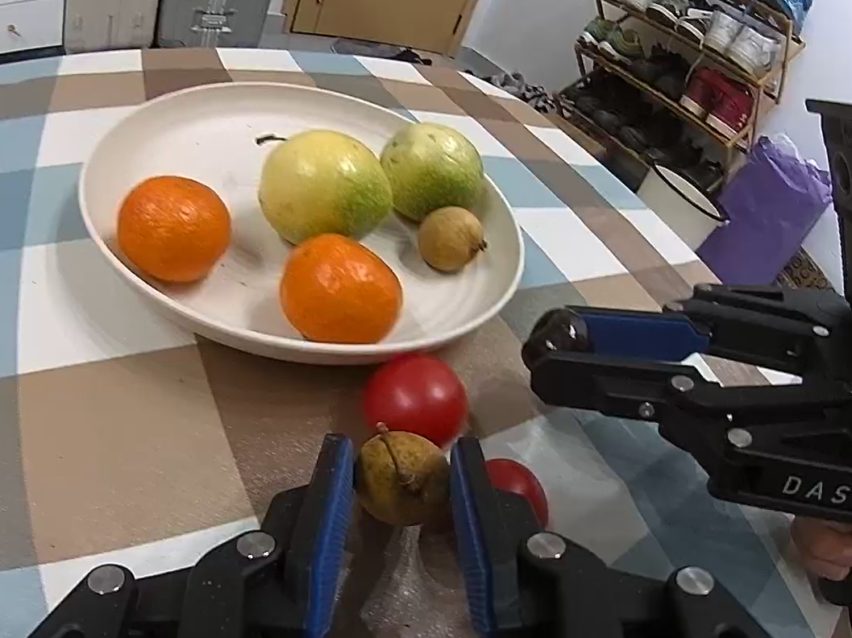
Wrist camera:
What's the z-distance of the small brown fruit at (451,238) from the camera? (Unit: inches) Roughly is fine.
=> around 8in
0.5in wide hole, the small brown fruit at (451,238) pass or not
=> no
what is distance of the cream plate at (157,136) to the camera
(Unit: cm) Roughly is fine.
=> around 21cm
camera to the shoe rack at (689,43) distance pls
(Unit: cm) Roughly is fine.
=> around 111cm
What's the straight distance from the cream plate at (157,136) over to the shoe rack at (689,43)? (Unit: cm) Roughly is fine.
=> around 152cm
